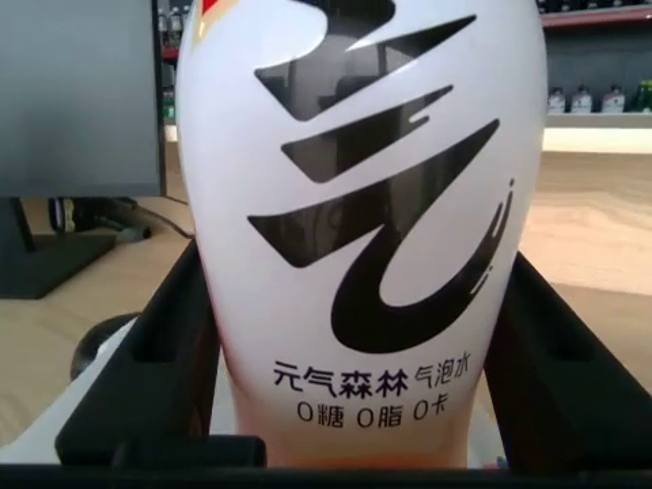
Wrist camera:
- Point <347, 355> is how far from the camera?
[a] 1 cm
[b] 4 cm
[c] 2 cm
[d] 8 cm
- [d]
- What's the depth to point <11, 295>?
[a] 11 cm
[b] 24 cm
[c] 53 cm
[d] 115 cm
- [c]
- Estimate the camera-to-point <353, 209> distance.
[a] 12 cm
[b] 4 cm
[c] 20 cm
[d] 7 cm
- [d]
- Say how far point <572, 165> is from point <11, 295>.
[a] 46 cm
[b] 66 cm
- [b]
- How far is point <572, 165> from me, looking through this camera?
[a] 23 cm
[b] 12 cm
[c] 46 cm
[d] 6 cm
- [c]
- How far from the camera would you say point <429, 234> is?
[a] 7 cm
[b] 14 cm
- [a]
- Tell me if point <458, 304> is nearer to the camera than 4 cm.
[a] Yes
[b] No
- [b]
